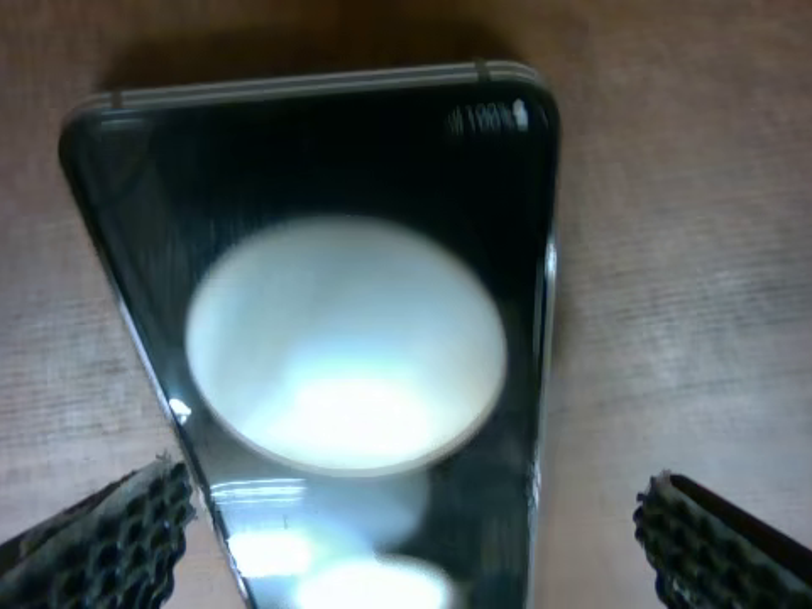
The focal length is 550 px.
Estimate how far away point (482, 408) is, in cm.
10.2
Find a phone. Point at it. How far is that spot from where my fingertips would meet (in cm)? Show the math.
Where the fingertips would meet: pixel (422, 500), depth ≈ 9.5 cm
Phone: pixel (413, 149), depth ≈ 7.8 cm
Forward = object depth - fingertip depth = 7.8 - 9.5 = -1.7 cm
Right of the fingertips ≈ -0.1 cm
Down from the fingertips ≈ -5.6 cm
Distance = √(forward² + right² + down²) = √((-1.7)² + (-0.1)² + (-5.6)²) = 5.9 cm
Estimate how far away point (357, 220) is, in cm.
8.2
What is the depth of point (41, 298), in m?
0.099
